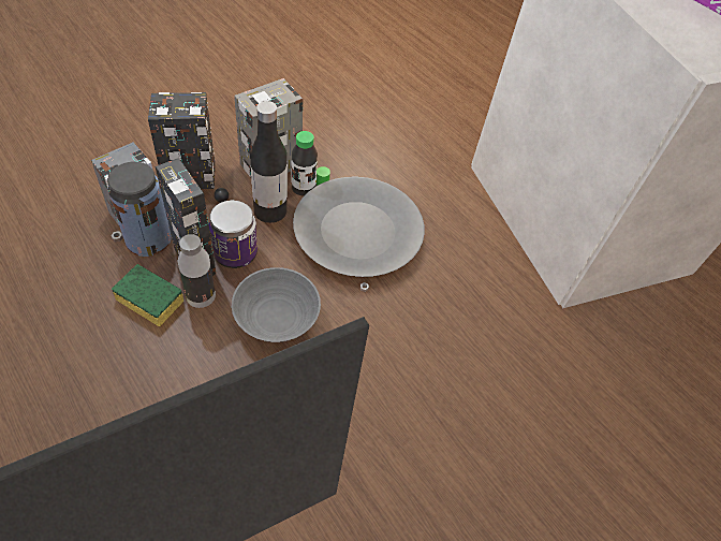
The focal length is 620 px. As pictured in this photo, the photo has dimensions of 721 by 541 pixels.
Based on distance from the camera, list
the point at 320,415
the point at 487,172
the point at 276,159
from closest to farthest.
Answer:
the point at 320,415, the point at 276,159, the point at 487,172

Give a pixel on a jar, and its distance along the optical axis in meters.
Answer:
[140, 208], 0.937 meters

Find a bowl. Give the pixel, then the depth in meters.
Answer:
(276,304), 0.997 meters

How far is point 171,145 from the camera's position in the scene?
3.429ft

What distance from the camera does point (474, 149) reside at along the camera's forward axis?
1.266m

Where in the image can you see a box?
(185, 206)

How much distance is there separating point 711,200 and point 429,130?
0.546 m

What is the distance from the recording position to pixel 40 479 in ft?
1.194

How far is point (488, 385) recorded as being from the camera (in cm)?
95.2

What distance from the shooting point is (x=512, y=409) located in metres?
0.932

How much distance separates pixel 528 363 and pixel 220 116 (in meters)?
0.764

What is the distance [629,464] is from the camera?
0.900 meters

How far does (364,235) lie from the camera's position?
1.100 meters

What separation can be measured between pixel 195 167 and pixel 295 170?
17.7cm

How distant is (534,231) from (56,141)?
0.908 metres

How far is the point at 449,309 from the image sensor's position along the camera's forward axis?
3.373ft

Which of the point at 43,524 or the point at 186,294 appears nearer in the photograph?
the point at 43,524

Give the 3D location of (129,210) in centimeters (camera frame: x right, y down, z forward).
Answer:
(-35.4, -9.1, 93.7)

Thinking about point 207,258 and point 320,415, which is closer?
point 320,415

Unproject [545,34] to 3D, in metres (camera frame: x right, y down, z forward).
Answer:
(0.269, -0.344, 0.931)
